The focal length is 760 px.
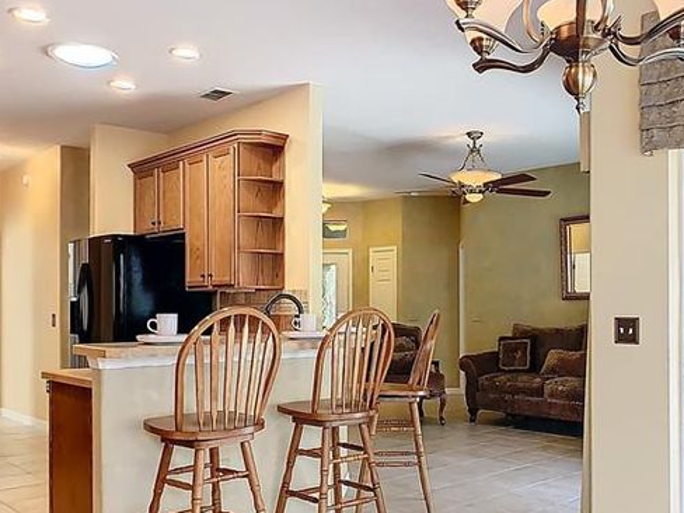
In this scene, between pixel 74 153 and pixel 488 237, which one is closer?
pixel 74 153

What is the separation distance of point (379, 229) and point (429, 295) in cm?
124

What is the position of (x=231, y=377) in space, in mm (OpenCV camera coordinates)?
(-469, 528, 3290)

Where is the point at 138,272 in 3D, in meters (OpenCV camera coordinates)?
(-1.64, 0.14, 6.29)

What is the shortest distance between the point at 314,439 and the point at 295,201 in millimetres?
2039

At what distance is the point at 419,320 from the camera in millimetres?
10108

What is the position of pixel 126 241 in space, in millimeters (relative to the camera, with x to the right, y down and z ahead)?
(-1729, -108, 6317)

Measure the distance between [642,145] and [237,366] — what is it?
6.51 feet

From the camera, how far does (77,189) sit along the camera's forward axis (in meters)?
7.44

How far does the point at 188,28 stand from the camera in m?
4.27

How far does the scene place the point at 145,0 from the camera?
12.8ft

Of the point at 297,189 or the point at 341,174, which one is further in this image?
the point at 341,174

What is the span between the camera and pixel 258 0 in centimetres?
386

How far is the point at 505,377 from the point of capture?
7.53 metres

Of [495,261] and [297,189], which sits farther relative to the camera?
[495,261]

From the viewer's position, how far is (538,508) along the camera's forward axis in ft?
14.1

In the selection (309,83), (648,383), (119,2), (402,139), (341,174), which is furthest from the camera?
(341,174)

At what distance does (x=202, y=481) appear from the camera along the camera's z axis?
9.67 feet

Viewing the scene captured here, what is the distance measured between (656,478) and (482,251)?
634cm

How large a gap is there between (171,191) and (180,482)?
140 inches

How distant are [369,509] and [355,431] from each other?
849mm

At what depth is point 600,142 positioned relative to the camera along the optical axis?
11.4ft

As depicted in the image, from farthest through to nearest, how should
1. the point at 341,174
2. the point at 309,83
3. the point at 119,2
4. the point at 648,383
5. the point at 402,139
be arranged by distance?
the point at 341,174 > the point at 402,139 > the point at 309,83 > the point at 119,2 > the point at 648,383
